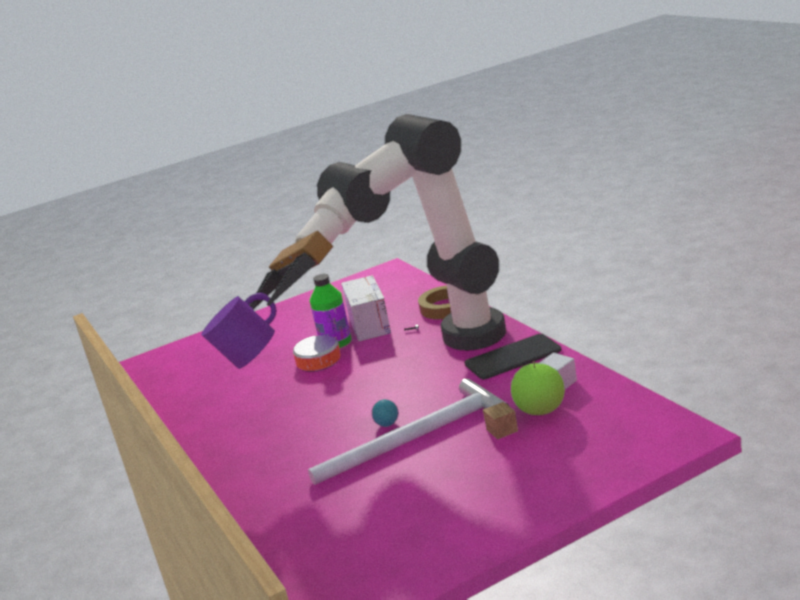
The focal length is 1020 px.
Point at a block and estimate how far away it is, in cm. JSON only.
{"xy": [500, 420], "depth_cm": 153.6}
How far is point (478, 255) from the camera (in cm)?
176.7
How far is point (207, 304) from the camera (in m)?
3.950
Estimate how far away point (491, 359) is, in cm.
176.4
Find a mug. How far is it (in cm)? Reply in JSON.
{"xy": [240, 330], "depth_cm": 153.9}
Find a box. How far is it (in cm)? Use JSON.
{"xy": [366, 308], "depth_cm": 191.9}
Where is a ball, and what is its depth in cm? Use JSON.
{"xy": [385, 413], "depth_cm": 161.2}
